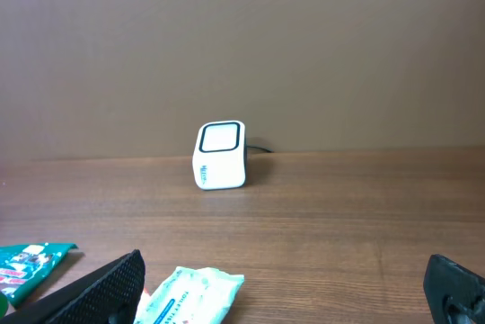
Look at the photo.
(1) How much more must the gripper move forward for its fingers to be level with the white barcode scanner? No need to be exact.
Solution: About 40 centimetres.
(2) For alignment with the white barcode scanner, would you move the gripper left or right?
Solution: The answer is left.
